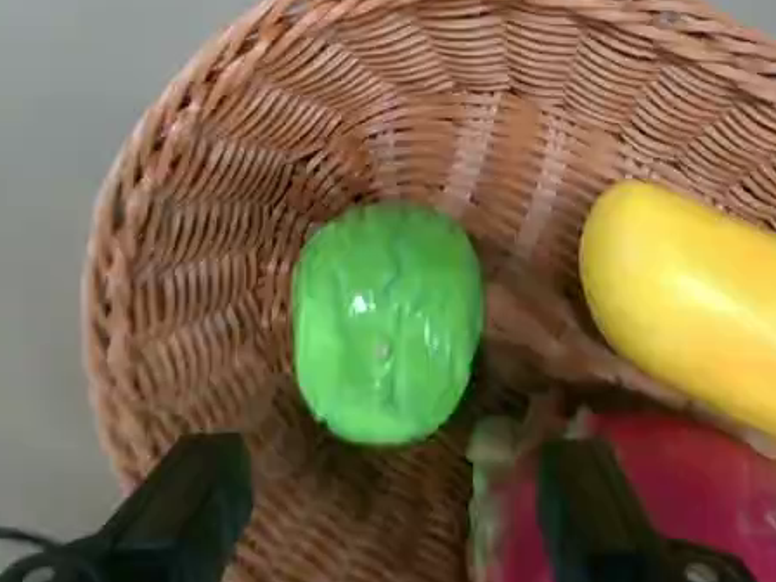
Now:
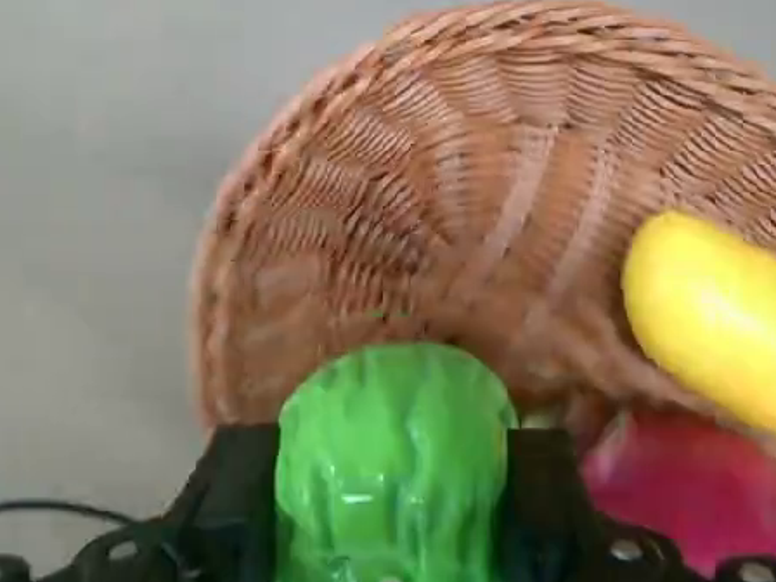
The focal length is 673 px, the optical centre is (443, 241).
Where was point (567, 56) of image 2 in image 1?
[497, 6]
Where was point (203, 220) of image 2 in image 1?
hidden
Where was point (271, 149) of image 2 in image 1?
[160, 132]
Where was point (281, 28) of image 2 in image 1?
out of view
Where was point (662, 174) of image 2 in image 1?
[621, 140]
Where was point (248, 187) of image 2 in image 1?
[137, 178]
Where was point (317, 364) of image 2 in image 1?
[249, 371]
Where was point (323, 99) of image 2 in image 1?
[216, 70]
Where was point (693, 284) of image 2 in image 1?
[656, 263]
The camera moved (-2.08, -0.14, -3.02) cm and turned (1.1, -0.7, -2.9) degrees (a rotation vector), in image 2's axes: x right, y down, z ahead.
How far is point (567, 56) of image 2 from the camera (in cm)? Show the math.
Match in image 1: (497, 6)
Lens distortion: small
Corrected for the turn = (497, 6) rotated by (-1.1, 0.7, 2.9) degrees = (516, 23)
Shift in x = 516 - 567 = -51 px
Pixels from centre = 516 - 443 = 73 px
Depth = (focal length × move right - pixels from centre × move ahead) / shift = (673 × (-2.08) - 73 × (-3.02)) / (-51) = (-1399.84 - (-220.46)) / (-51) = -1179.38 / (-51) = 23.1 cm
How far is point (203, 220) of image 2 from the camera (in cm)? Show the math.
Match in image 1: hidden, so can't triangulate
Estimated depth ≈ 30.5 cm
